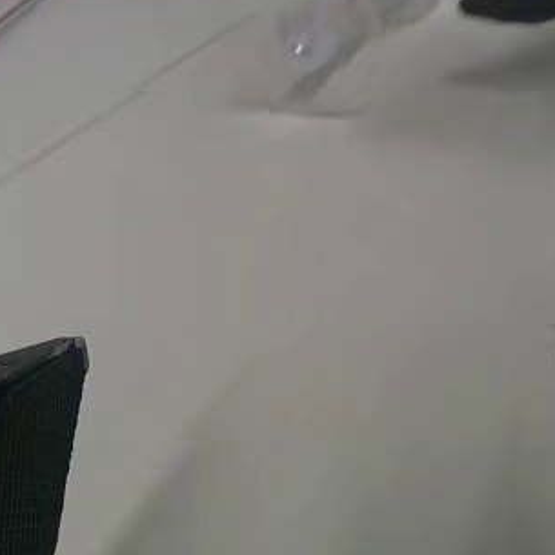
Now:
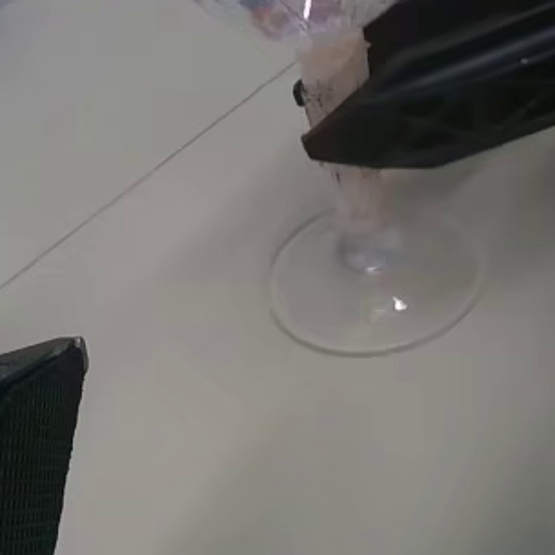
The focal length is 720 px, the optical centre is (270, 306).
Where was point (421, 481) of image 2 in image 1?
out of view
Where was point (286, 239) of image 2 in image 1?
out of view
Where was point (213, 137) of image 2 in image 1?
out of view
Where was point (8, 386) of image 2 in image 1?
on the gripper
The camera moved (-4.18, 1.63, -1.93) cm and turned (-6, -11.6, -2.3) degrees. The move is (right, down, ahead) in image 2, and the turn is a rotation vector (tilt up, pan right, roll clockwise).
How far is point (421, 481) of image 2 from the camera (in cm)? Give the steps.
Same point in image 1: out of view, so can't triangulate
Estimated depth ≈ 16.4 cm
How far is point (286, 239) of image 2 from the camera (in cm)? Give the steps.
Same point in image 1: out of view, so can't triangulate
Estimated depth ≈ 23.8 cm
